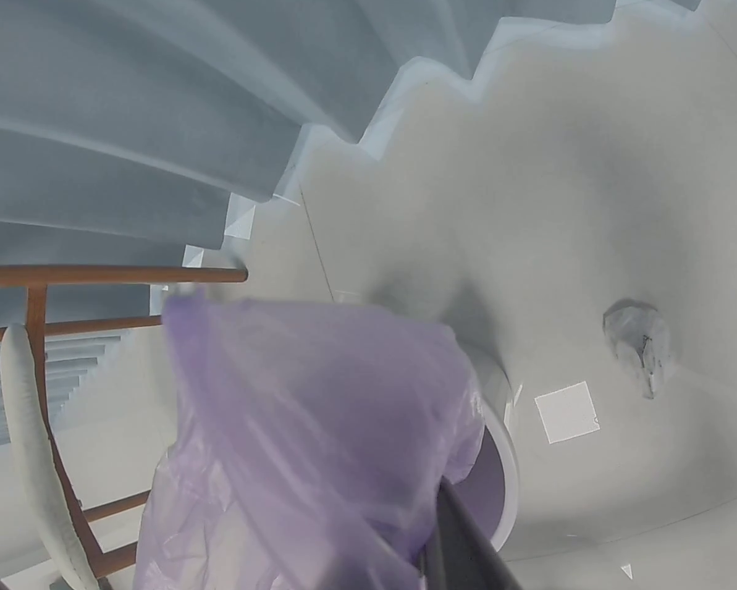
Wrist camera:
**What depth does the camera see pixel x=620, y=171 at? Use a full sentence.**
Pixel x=620, y=171 appears at a camera distance of 33.3 centimeters.

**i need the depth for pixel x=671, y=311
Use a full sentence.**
From the viewpoint of this photo, pixel x=671, y=311 is 30.0 centimeters away.

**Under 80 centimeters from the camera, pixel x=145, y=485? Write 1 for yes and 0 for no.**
0

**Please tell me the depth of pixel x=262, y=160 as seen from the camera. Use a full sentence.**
Seen from the camera, pixel x=262, y=160 lies at a depth of 51.3 centimeters.

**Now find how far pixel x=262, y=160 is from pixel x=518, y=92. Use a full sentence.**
The actual distance between pixel x=518, y=92 and pixel x=262, y=160 is close to 41.2 centimeters.

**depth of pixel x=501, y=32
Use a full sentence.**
In camera coordinates, pixel x=501, y=32 has a depth of 39.4 centimeters.

